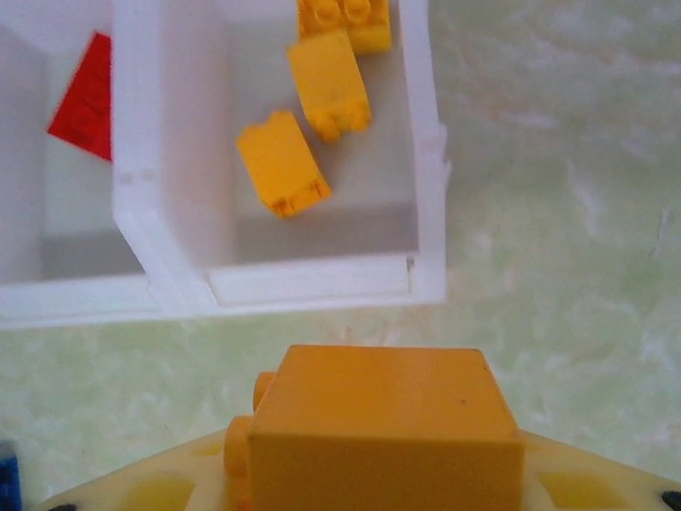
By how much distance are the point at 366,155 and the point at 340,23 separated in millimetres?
69

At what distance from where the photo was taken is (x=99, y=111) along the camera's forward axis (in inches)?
10.33

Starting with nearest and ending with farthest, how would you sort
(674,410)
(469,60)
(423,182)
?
(423,182), (674,410), (469,60)

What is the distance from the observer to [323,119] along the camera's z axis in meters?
0.233

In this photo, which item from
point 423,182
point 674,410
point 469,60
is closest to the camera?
point 423,182

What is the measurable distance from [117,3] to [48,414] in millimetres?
222

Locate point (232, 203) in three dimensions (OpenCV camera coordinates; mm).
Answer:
(-59, -28, 260)

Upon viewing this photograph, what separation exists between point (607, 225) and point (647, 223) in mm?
19

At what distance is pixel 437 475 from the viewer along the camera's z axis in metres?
0.059

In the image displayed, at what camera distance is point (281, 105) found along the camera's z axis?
0.265 meters

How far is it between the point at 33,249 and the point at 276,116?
16.7 cm

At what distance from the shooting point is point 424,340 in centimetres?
23.8

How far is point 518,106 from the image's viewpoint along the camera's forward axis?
245 mm

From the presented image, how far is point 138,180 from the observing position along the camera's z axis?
7.49 inches

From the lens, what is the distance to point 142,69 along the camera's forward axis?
0.645ft

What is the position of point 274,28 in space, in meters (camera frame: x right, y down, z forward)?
(-0.038, -0.131, 0.272)

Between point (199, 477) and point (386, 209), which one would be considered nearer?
point (199, 477)

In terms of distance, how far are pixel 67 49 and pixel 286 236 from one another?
0.183m

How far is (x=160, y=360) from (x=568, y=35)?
0.284 meters

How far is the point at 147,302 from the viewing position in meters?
0.228

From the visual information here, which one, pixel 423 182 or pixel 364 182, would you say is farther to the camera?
pixel 364 182

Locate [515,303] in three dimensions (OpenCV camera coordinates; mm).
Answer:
(88, 24, 232)

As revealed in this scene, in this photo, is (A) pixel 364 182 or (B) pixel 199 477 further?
(A) pixel 364 182
